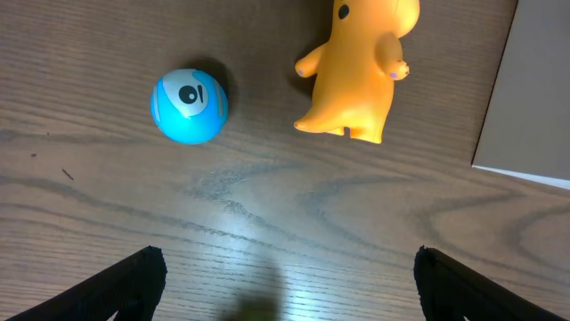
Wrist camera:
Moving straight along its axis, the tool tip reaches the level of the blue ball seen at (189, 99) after 13.2 centimeters.
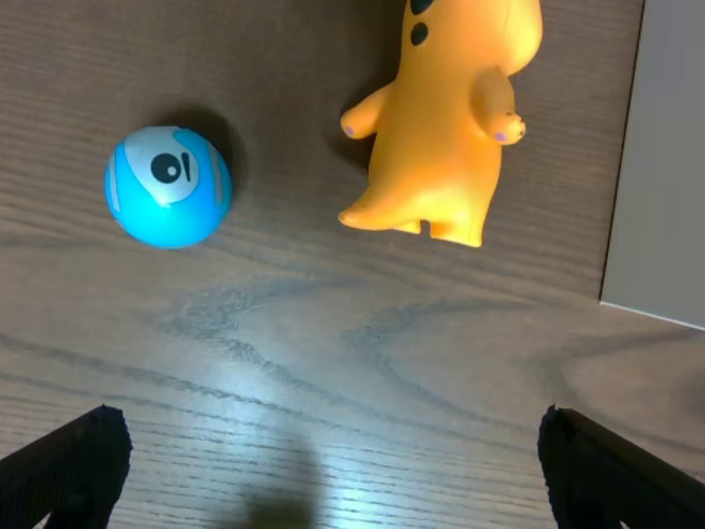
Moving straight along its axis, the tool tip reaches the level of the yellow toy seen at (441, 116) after 14.6 centimeters.
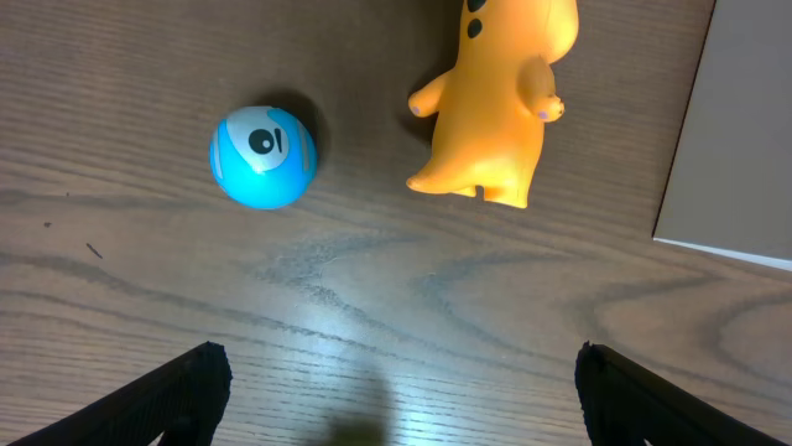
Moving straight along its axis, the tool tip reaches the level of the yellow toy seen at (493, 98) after 14.6 centimeters.
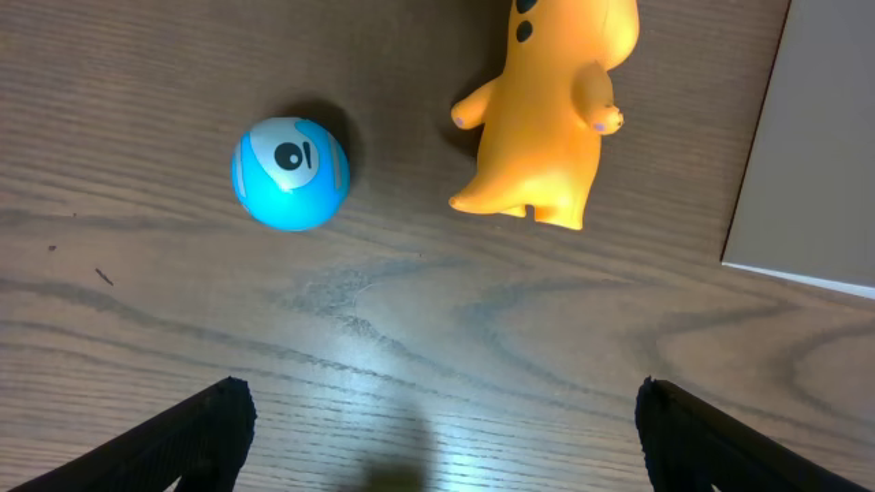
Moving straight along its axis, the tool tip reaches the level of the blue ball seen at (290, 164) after 13.2 centimeters.
